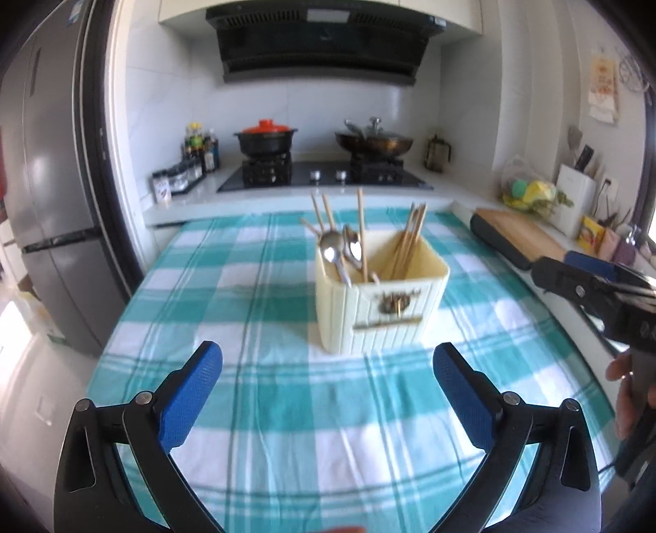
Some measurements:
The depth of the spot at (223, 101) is 93 centimetres.
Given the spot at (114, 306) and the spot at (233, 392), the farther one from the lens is the spot at (114, 306).
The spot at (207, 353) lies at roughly 10 centimetres from the camera.
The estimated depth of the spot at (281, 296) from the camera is 43 centimetres.
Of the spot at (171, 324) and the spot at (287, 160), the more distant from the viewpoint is the spot at (287, 160).
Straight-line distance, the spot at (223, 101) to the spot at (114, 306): 104 centimetres.
